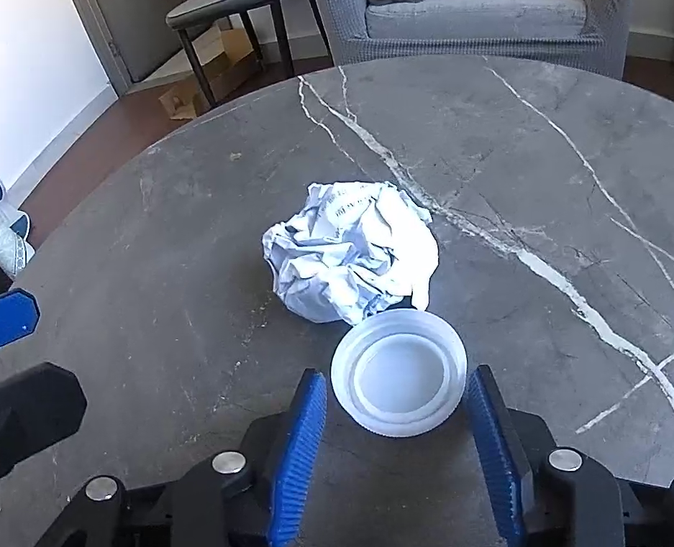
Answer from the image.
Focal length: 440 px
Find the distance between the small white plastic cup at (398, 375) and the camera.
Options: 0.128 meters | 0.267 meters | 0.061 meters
0.128 meters

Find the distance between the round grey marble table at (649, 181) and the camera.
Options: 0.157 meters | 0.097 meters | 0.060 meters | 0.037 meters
0.157 meters

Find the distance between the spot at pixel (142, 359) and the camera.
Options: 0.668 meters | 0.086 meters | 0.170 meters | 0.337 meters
0.170 meters

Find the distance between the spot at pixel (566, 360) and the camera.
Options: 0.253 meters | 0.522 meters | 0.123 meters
0.123 meters

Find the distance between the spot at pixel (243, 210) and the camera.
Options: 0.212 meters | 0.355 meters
0.212 meters

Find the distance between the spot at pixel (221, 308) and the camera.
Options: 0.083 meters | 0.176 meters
0.176 meters

